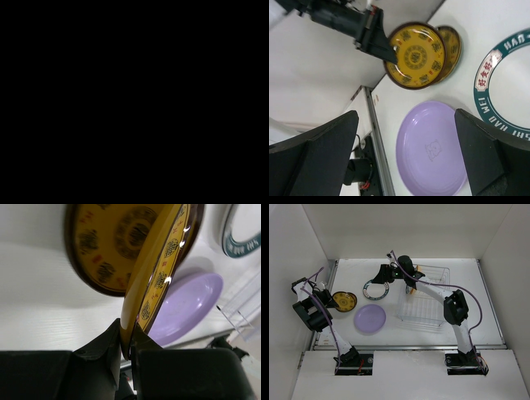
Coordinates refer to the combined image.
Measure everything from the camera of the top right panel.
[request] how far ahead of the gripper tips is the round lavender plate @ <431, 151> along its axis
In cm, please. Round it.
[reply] 6 centimetres
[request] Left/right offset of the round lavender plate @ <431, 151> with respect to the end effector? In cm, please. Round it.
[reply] right by 5 centimetres
